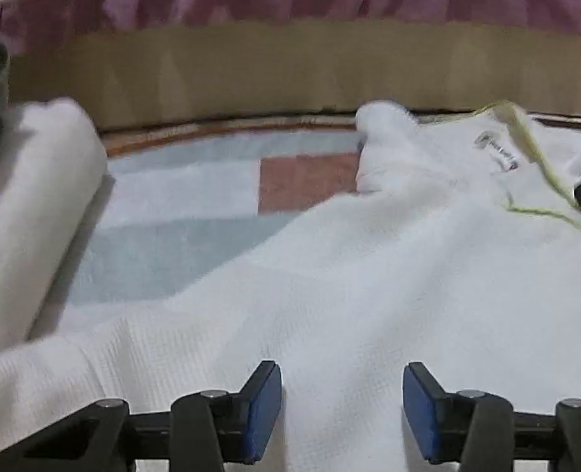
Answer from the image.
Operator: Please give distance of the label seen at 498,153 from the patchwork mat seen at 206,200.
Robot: About 20.2cm
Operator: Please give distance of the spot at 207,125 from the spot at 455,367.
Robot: About 28.8cm
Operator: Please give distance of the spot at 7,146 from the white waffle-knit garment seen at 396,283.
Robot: About 22.0cm
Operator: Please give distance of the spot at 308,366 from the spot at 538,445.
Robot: About 11.2cm
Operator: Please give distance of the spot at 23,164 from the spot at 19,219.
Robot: About 3.7cm
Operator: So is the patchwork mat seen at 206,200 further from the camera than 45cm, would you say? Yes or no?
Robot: No
